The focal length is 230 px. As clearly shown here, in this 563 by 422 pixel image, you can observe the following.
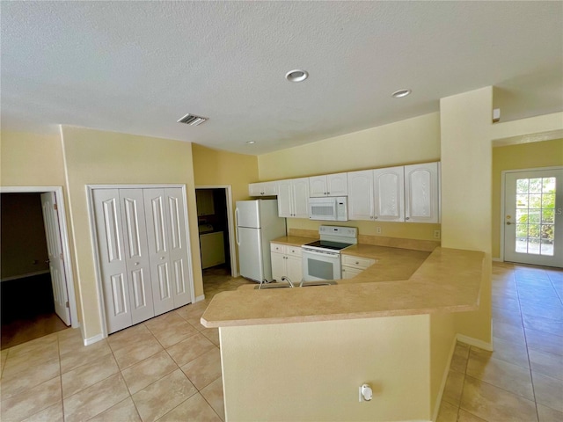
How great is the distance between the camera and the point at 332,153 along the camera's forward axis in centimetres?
394

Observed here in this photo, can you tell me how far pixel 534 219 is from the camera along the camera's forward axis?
4.66 meters

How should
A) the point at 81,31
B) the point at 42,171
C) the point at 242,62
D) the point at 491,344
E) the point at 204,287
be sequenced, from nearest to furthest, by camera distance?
1. the point at 81,31
2. the point at 242,62
3. the point at 491,344
4. the point at 42,171
5. the point at 204,287

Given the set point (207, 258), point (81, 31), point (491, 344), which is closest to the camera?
point (81, 31)

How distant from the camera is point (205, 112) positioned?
244 cm

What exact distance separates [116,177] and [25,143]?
992 millimetres

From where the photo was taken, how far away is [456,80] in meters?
1.99

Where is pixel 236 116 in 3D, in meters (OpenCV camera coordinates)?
(-0.52, -1.08, 2.60)

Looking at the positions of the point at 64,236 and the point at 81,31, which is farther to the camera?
the point at 64,236

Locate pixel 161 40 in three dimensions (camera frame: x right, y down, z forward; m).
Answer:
(-0.68, -0.97, 1.29)

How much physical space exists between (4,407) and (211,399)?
1.80 meters

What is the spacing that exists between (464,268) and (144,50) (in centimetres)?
274

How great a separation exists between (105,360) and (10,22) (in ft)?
9.86

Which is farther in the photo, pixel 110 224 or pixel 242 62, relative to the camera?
pixel 110 224

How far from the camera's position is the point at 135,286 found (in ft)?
10.5

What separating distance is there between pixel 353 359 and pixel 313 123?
263cm

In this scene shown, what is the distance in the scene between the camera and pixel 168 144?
3.44 metres

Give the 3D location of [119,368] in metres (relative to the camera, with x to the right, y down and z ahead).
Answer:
(-1.70, 1.65, 2.39)

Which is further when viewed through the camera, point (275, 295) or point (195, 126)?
point (195, 126)

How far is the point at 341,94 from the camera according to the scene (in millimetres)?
2164

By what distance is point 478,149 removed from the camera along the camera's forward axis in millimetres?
2215

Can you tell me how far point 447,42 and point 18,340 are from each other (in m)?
5.42

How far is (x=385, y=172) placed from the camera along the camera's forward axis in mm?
3045
